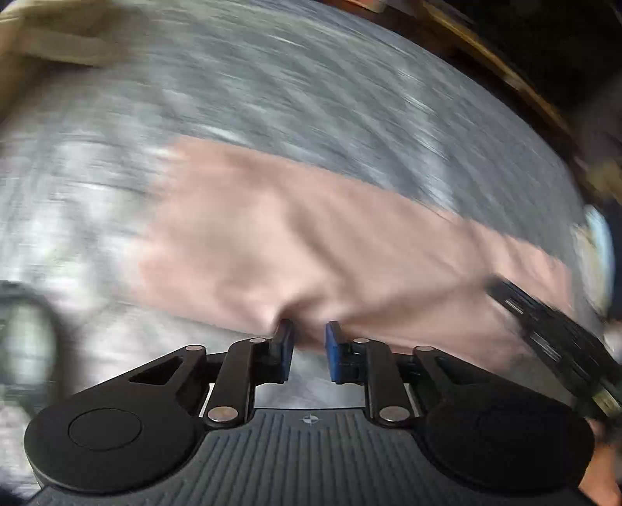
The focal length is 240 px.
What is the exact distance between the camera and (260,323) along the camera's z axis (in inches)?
5.32

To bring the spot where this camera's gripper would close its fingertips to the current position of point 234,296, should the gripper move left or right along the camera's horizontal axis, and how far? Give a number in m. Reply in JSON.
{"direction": "left", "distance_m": 0.038}

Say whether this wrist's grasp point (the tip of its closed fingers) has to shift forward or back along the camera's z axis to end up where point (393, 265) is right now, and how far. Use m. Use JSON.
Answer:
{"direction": "forward", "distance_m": 0.040}

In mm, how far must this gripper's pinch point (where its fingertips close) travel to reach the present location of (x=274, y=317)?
19

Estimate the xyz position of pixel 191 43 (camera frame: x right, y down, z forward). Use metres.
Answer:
(-0.114, -0.210, 0.181)

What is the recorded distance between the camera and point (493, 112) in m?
0.378

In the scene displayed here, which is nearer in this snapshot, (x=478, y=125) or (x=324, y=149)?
(x=324, y=149)

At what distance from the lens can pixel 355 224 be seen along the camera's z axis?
0.171 meters

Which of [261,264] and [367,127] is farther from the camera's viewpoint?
[367,127]

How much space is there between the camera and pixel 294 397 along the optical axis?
143 mm

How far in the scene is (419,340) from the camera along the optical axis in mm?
161

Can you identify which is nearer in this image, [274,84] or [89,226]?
[89,226]

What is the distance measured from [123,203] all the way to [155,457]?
0.138 meters

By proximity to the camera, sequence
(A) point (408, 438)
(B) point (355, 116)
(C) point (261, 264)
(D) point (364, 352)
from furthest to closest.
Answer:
(B) point (355, 116), (C) point (261, 264), (D) point (364, 352), (A) point (408, 438)

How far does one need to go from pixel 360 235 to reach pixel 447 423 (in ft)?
0.427

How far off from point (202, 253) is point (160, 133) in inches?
3.67

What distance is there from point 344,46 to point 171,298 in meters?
0.327

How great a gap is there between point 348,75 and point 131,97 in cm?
20.7

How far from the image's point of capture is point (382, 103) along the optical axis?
23.3 centimetres

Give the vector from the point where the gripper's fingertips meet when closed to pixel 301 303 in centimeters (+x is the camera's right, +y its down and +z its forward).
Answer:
(-0.4, -1.1, 1.4)

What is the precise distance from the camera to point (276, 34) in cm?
22.1

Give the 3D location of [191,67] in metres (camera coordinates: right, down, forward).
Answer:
(-0.101, -0.164, 0.172)

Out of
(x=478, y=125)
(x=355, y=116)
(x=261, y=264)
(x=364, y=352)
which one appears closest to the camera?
(x=364, y=352)

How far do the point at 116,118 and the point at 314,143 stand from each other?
151 mm

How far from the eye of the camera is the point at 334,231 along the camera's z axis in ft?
0.540

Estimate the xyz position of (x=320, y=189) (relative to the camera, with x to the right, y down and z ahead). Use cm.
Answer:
(0.8, -4.5, 17.0)

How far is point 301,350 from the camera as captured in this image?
0.478ft
